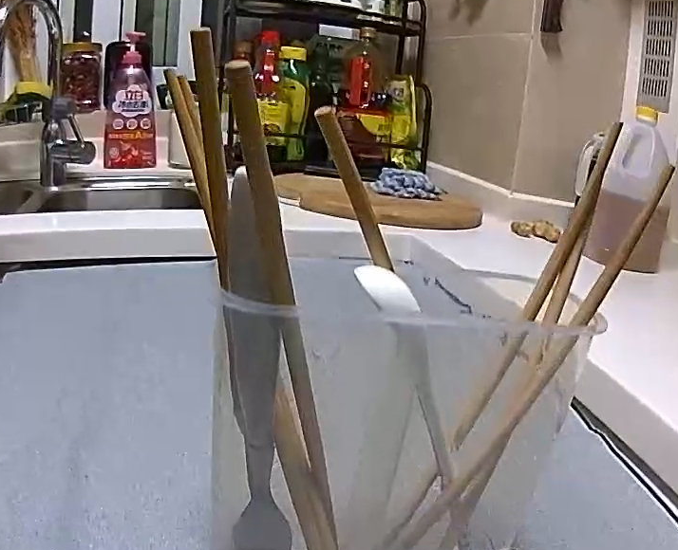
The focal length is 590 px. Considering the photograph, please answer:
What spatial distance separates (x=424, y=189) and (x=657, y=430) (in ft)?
2.109

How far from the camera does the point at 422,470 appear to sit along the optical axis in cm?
22.5

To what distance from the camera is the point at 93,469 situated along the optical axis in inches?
12.14

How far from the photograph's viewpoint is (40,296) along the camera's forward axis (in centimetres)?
55.1

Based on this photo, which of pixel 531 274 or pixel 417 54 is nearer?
pixel 531 274

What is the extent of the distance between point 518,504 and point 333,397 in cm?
11.4

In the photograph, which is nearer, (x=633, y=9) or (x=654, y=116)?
(x=654, y=116)

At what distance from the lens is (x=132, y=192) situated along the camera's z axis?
1024 millimetres

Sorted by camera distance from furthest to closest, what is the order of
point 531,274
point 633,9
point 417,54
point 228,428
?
point 417,54, point 633,9, point 531,274, point 228,428

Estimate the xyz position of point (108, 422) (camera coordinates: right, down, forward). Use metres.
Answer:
(-0.153, 0.096, 0.358)

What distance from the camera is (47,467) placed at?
303 mm

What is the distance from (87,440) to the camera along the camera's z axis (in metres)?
0.336

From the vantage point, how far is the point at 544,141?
91.0 cm

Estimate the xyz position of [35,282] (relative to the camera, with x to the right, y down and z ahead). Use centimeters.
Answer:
(-33.6, -0.2, 59.2)

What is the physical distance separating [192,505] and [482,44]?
3.113 ft

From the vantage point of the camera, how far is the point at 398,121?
45.56 inches

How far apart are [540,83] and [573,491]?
714 millimetres
